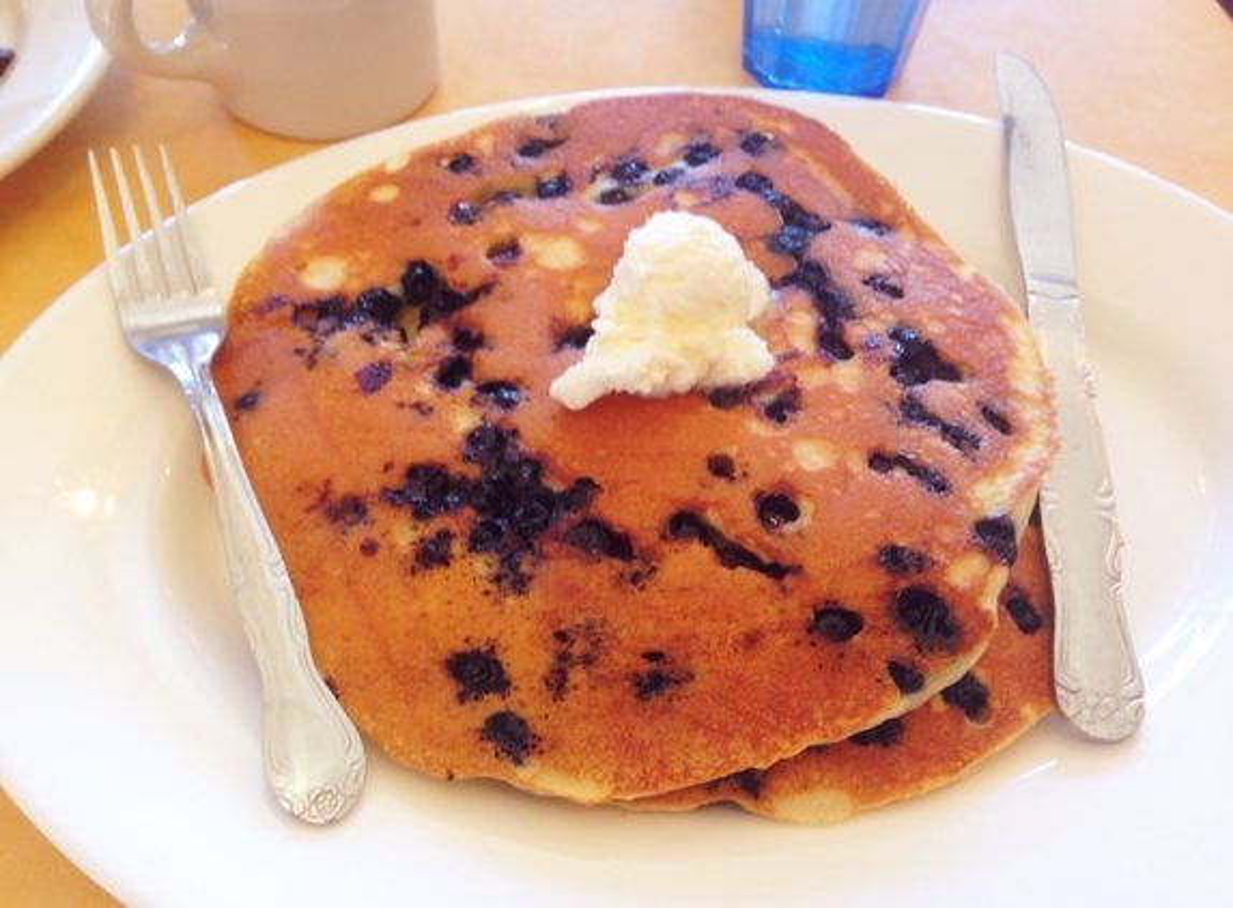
For the dollop of whipped butter seen at (672,317), the width is 59 millimetres.
In reality, the top pancake seen at (629,495) is 202 millimetres wide.
The actual distance between the silver fork seen at (252,554) and the silver knife seen at (1083,442) is close to 222 millimetres.
